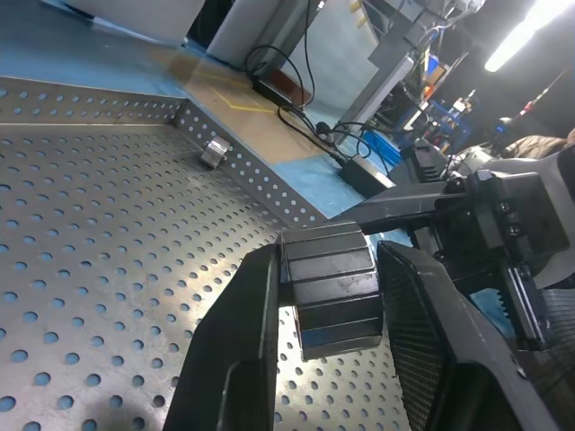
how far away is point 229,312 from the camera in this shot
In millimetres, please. 69
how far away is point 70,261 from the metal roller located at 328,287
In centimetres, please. 17.5
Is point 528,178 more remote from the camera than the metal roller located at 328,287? yes
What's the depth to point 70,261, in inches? 8.0
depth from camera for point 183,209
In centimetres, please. 31.7
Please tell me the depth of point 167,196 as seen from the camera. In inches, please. 12.4
